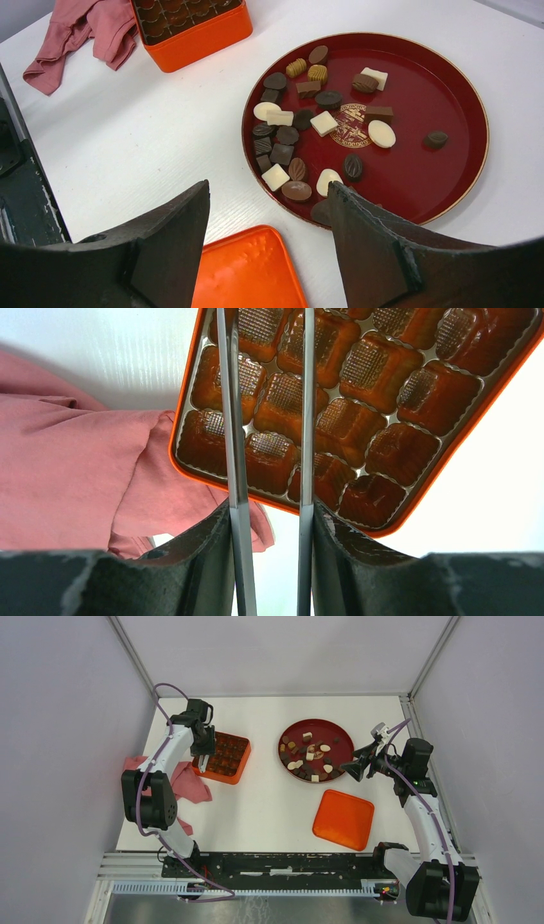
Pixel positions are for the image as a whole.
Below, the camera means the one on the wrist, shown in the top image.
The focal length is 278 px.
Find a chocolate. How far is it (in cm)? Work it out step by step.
Pixel: (324, 123)
Opposite edges: (314, 129), (334, 118)
Size in pixels = √((334 − 314)² + (129 − 118)²) = 23 px
True size ≈ 2.9 cm
Depth = focal length × true size ÷ size in pixels = 278 × 2.9 ÷ 23 = 35.1 cm
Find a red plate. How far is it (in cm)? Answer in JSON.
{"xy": [449, 96], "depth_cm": 36.9}
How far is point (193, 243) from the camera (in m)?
0.115
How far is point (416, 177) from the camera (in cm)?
33.1
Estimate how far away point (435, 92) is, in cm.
37.6
